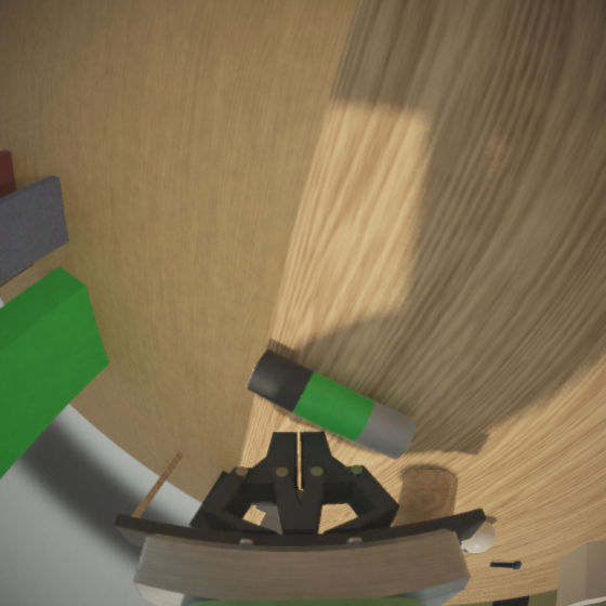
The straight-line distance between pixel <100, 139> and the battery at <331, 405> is 130.9 cm.
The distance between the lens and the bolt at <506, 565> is 18.1 cm.
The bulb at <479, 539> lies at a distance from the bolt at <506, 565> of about 14.4 cm.
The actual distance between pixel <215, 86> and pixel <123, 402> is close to 255.6 cm.
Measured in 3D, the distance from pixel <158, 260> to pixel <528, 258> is 124.9 cm.
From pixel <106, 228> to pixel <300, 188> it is 94.0 cm.
